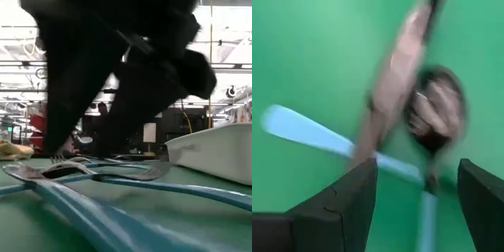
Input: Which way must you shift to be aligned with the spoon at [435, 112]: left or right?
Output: right
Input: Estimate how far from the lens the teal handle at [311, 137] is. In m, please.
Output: 0.133
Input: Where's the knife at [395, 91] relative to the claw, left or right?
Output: left
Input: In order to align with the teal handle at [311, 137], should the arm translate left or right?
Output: left
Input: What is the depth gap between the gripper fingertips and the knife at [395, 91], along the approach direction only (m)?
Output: 0.026
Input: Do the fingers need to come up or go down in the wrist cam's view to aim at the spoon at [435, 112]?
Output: up
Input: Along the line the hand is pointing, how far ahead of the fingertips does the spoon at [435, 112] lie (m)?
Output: 0.025
